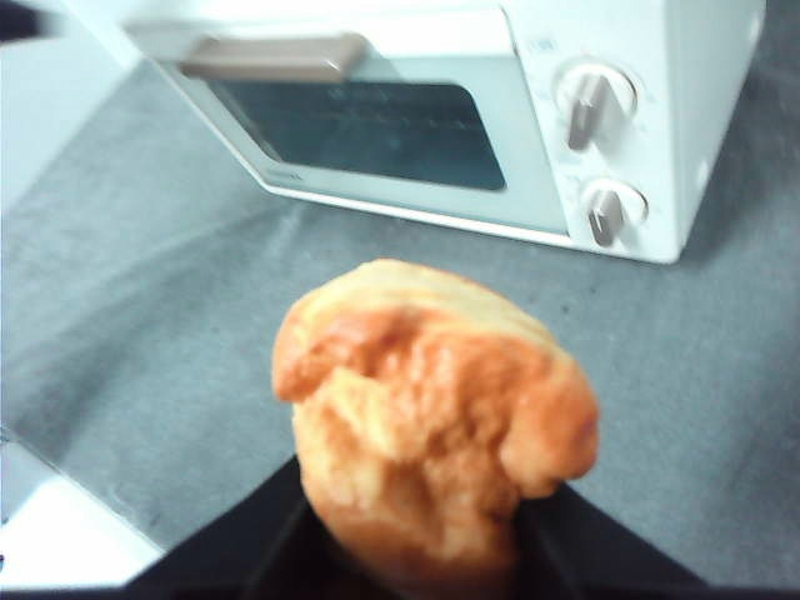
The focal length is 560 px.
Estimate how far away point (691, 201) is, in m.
0.318
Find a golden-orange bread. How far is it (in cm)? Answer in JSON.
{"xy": [431, 419], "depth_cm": 7.6}
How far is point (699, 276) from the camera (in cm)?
34.9
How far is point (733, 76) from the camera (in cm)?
33.3
